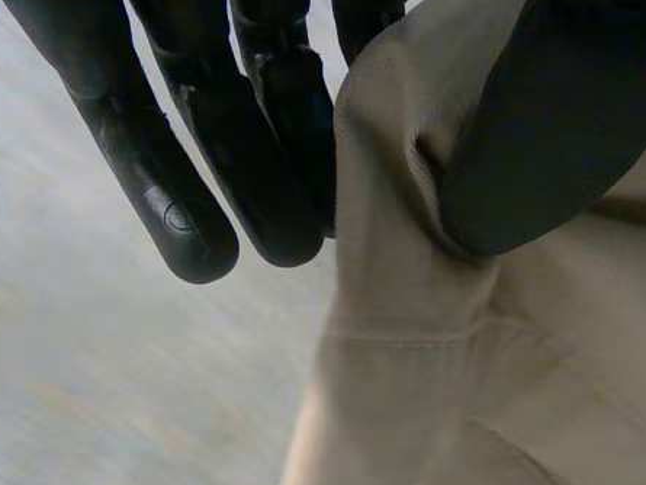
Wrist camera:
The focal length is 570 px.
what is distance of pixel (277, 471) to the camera roughly 0.735 meters
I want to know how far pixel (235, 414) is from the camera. roughly 0.742 meters
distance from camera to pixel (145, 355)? roughly 0.744 meters
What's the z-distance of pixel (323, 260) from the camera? roughly 0.792 meters
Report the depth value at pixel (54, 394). roughly 0.725 meters
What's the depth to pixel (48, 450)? roughly 0.713 meters
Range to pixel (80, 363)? roughly 0.734 meters
